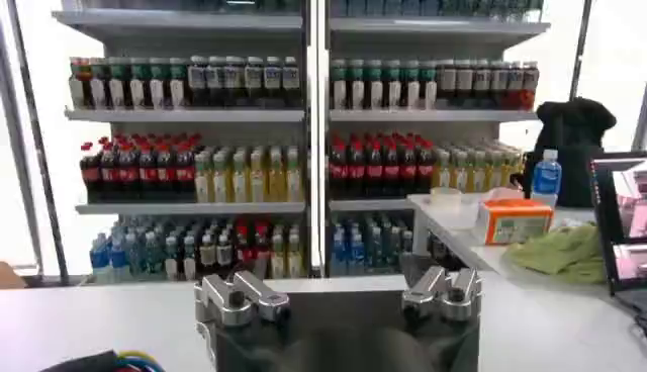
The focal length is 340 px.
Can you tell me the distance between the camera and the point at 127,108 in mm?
1279

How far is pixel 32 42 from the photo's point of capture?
1.729 m

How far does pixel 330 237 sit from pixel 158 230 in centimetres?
72.6

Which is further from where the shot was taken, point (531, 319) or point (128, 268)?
point (128, 268)

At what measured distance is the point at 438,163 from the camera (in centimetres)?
138.8

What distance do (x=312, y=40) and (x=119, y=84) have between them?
0.748 metres

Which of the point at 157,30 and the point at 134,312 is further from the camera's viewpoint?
the point at 157,30

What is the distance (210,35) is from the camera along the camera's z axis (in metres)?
1.424

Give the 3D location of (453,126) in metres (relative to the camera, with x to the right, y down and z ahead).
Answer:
(0.643, -0.333, 1.702)

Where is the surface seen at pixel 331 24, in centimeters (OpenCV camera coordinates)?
(1.4, -64.3, 128.2)

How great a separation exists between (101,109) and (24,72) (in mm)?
232

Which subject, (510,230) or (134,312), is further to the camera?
(510,230)

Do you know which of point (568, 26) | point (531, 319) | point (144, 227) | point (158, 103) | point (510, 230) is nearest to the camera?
point (531, 319)

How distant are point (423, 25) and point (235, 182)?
3.156ft

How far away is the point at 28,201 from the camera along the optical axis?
6.180 feet

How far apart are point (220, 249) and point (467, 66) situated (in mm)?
1245

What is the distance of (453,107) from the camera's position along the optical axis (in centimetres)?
138.5

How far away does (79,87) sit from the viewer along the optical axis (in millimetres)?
1242

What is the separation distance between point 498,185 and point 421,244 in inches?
19.05

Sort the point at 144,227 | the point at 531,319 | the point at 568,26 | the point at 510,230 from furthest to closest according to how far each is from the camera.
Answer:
the point at 568,26 > the point at 144,227 > the point at 510,230 > the point at 531,319

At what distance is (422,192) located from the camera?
1.418m

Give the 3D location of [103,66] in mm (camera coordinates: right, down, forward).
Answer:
(-840, -472, 1242)

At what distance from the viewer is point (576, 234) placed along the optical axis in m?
0.646
